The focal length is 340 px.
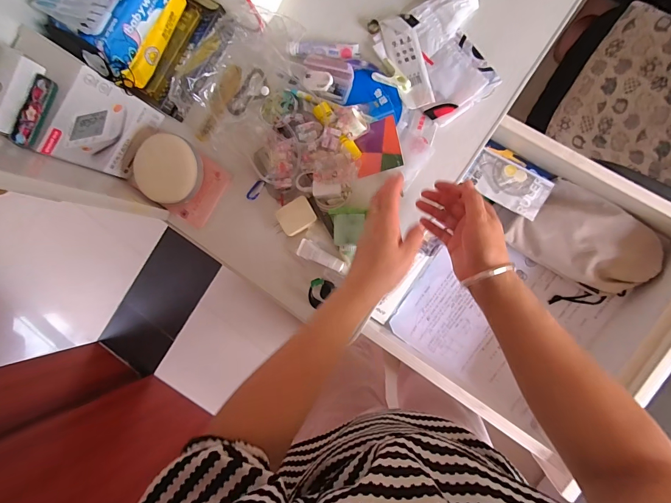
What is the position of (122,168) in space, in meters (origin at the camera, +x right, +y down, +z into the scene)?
(-0.360, -0.140, 0.577)

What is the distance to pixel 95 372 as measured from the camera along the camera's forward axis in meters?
1.417

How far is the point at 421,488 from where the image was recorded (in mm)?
228

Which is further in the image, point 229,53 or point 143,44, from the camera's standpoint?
point 229,53

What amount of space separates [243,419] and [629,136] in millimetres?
1004

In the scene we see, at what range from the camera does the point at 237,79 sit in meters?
0.567

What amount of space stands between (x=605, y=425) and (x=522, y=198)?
1.239ft

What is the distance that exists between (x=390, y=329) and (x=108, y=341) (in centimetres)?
138.5

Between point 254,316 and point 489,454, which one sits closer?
point 489,454

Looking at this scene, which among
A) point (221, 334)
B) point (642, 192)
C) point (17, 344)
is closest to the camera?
point (642, 192)

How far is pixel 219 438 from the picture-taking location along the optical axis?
0.992ft

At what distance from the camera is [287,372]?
1.130 feet

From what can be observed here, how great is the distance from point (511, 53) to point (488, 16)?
0.066 meters

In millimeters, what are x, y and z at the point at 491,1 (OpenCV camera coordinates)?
(230, -368, 502)

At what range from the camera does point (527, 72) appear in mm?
499

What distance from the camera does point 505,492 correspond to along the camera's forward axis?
0.236 metres

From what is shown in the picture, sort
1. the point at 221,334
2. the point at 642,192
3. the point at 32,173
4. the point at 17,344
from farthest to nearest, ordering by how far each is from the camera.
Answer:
1. the point at 17,344
2. the point at 221,334
3. the point at 642,192
4. the point at 32,173

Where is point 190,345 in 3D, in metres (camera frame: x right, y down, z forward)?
(-0.583, 0.378, 1.371)

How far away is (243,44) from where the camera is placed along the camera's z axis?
55.1 centimetres

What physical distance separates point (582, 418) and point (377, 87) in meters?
0.481

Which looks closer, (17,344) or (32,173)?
(32,173)

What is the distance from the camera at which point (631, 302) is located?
0.566 metres

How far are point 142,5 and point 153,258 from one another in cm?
121.8
